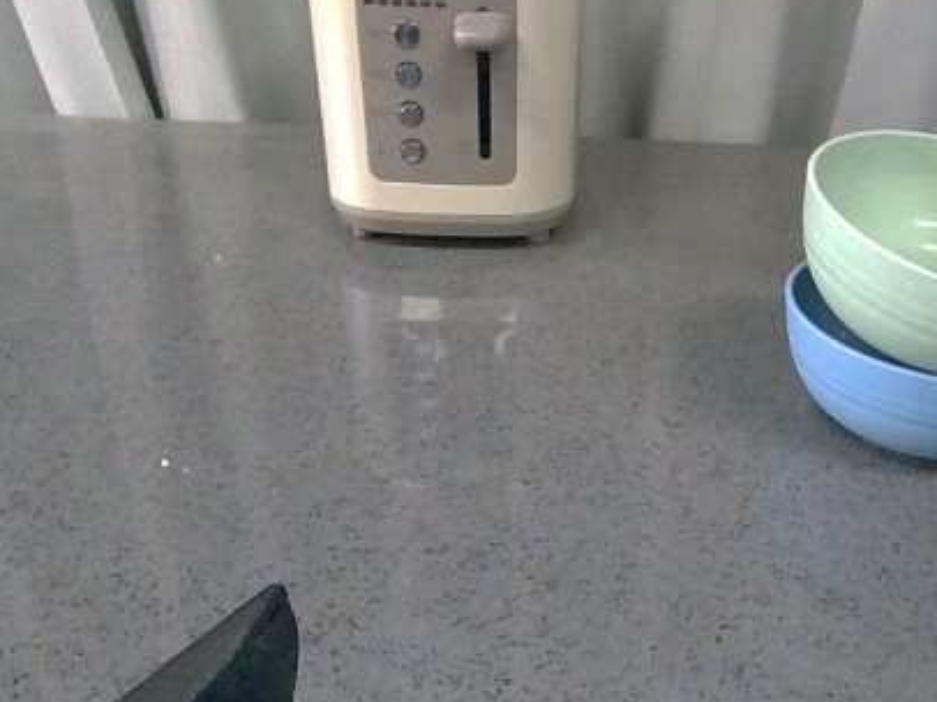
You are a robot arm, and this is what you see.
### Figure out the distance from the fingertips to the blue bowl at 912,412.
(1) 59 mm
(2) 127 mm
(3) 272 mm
3

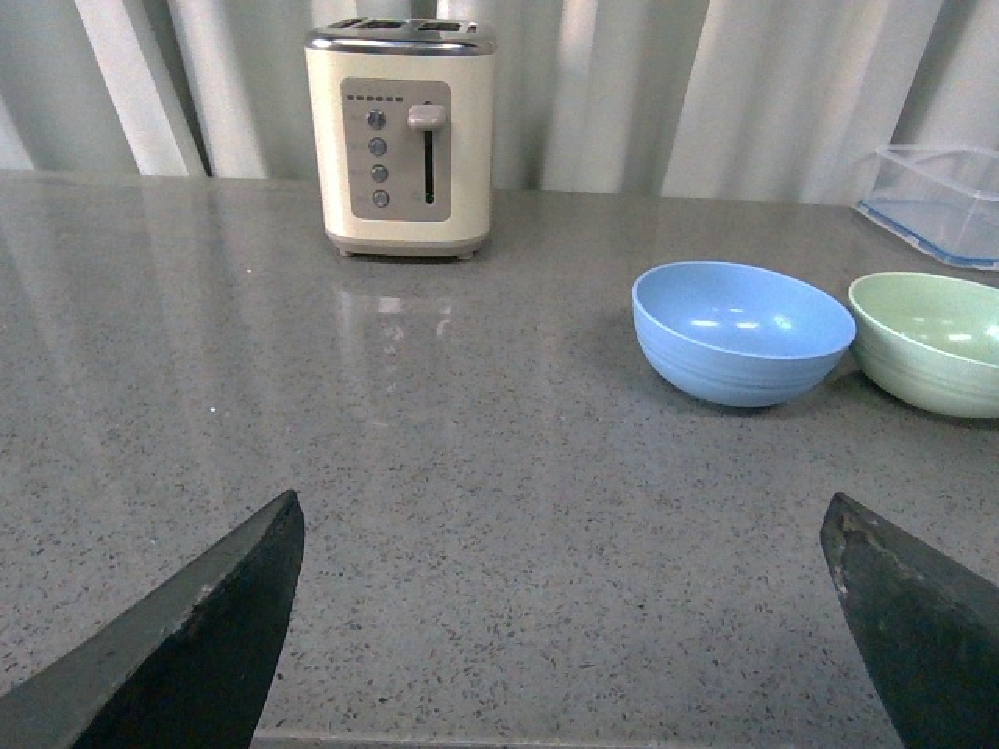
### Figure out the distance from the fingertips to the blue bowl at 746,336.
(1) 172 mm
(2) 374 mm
2

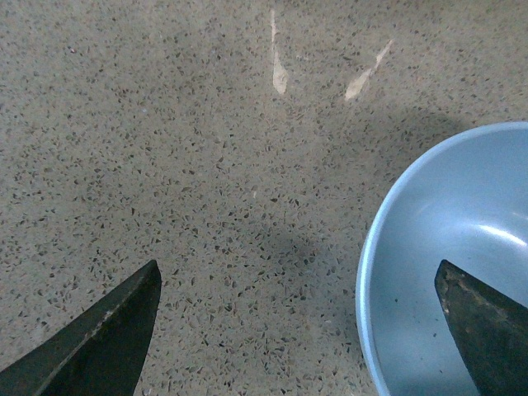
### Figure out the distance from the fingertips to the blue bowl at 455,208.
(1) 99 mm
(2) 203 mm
1

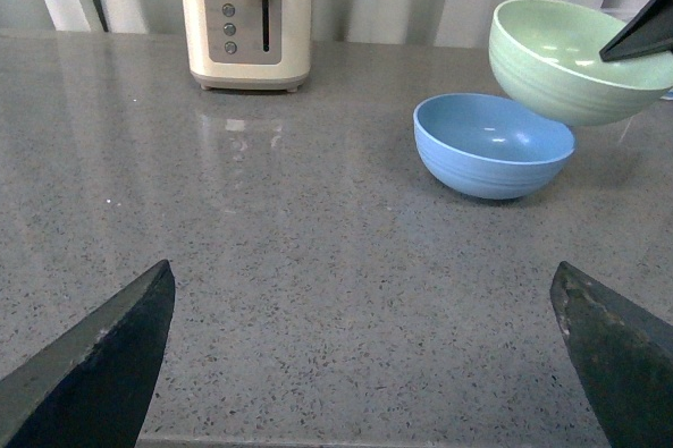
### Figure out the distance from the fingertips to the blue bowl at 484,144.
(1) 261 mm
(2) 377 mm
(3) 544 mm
2

